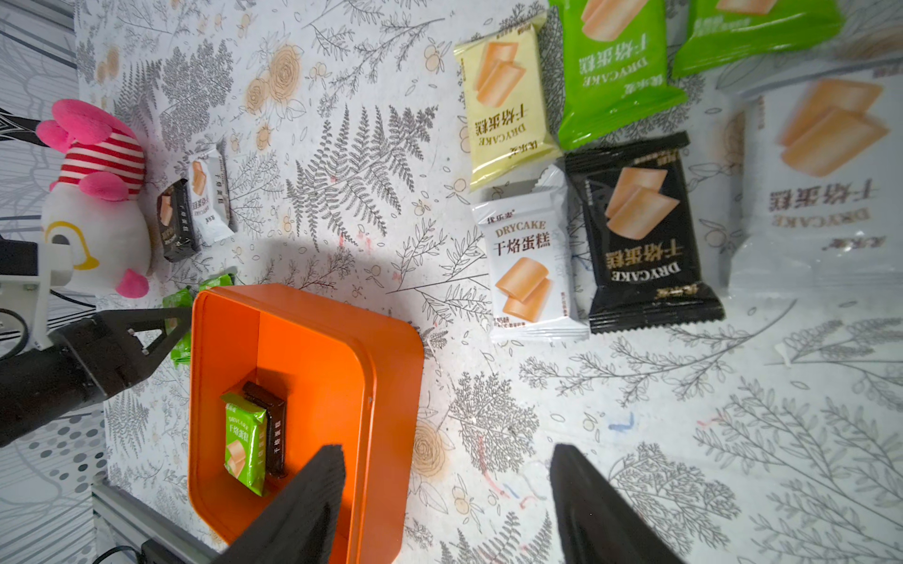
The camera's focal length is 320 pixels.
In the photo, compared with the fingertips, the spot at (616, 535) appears lower.
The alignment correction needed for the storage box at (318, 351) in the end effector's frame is 11.2 centimetres to the left and 8.4 centimetres down.
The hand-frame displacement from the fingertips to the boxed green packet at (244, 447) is 17.5 centimetres to the left, 15.2 centimetres down and 12.0 centimetres forward.
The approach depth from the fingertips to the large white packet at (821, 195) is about 6.2 centimetres.
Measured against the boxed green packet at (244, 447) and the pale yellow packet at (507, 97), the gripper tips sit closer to the pale yellow packet.
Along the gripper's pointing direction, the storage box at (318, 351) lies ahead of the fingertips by 15.5 centimetres.
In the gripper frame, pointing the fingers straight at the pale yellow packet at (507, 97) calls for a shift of 3.2 centimetres to the right and 9.5 centimetres up.
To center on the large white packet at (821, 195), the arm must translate right.
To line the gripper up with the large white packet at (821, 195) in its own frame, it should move 14.4 centimetres to the right and 6.1 centimetres up.
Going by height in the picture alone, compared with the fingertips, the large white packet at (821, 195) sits higher.
